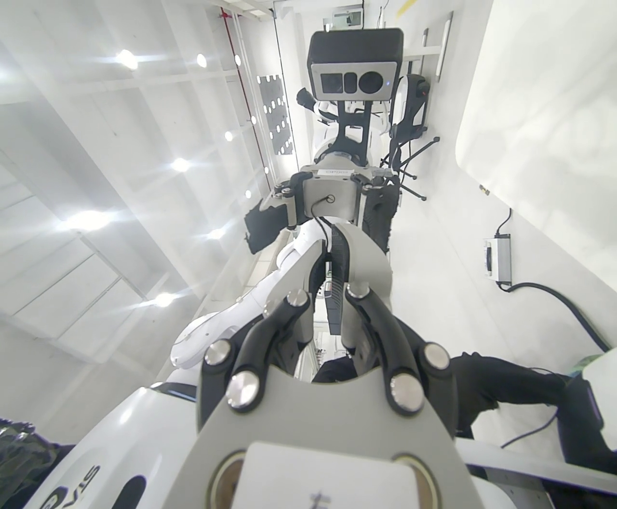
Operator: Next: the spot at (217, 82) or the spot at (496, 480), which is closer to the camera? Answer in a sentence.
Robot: Comparing the spot at (217, 82) with the spot at (496, 480), the nearer to the camera is the spot at (496, 480).
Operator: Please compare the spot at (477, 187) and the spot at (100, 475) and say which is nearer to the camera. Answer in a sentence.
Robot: In the depth comparison of the spot at (477, 187) and the spot at (100, 475), the closer one is the spot at (100, 475).
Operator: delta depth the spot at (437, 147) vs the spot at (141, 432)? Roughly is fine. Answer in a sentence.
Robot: Depth-wise, the spot at (437, 147) exceeds the spot at (141, 432) by 1904 millimetres.
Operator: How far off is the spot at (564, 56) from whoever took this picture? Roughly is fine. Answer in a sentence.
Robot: From where the picture was taken, the spot at (564, 56) is about 215 millimetres away.
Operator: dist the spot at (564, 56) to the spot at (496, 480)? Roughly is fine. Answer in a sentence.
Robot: The estimated distance from the spot at (496, 480) to the spot at (564, 56) is 563 millimetres.
